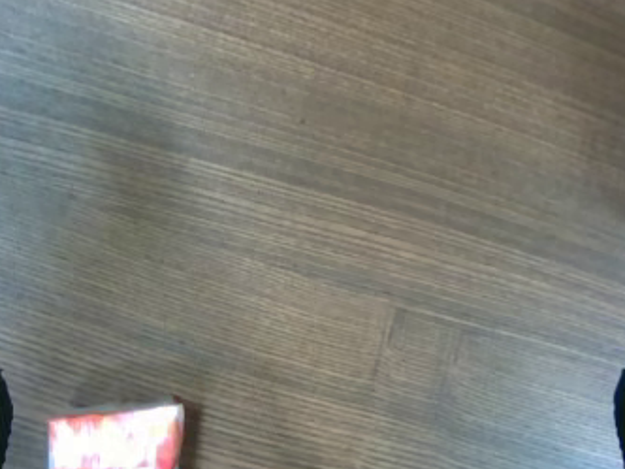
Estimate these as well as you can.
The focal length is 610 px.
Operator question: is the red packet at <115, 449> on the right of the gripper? No
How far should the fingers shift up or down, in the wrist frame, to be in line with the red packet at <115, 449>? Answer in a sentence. In the gripper's frame, the red packet at <115, 449> sits relative to its pointing line, up or down, at 0.127 meters down.
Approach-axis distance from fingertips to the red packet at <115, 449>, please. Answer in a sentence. In the gripper's forward direction, the gap from the tips to the red packet at <115, 449> measures 0.094 meters.
